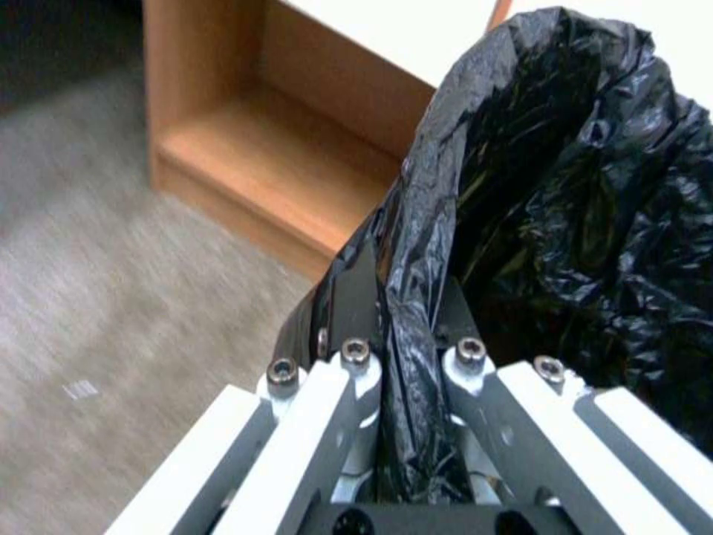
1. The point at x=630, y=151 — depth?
0.171 m
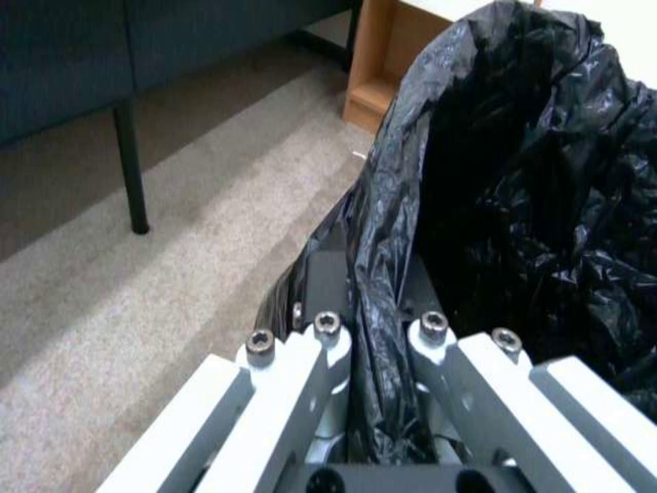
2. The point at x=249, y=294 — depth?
0.523 m
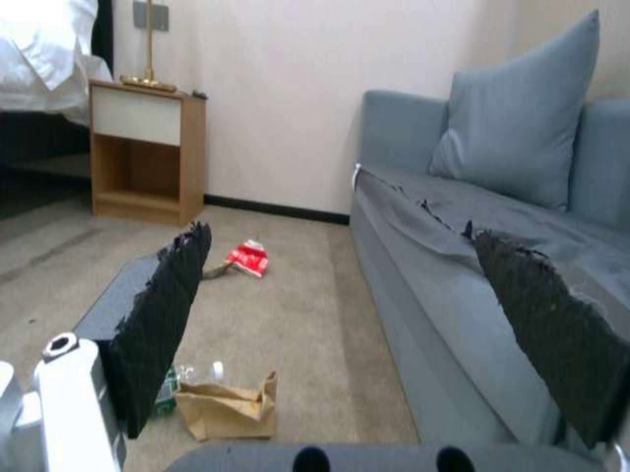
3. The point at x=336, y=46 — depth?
1.669 m
